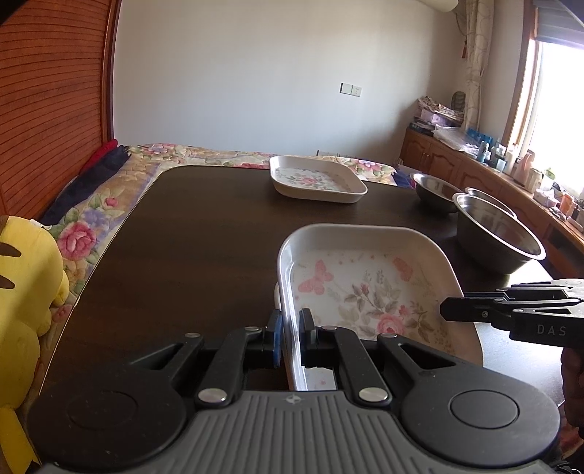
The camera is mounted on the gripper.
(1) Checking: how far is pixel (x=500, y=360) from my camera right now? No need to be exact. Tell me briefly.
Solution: Looking through the camera, pixel (x=500, y=360) is about 8 inches away.
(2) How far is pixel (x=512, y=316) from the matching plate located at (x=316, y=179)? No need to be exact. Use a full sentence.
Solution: Taking depth into account, pixel (x=512, y=316) and the matching plate located at (x=316, y=179) are 15 inches apart.
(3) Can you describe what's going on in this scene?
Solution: A black gripper is holding a white plate with a pink floral pattern above a dark table. Another pale plate lies farther back on the table, and several metal bowls stand on the right. Behind them are a floral-covered seat, a plain pale wall and a wooden cabinet with bottles and other items on top by a bright window.
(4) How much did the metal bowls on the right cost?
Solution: The photo doesn't show what the bowls cost, so I can't tell.
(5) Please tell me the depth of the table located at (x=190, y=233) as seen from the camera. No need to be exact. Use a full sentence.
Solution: In this image, the depth of the table located at (x=190, y=233) is roughly 11 inches.
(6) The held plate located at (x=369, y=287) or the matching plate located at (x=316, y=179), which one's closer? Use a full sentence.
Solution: Of the two, the matching plate located at (x=316, y=179) and the held plate located at (x=369, y=287), the one nearest the camera is the held plate.
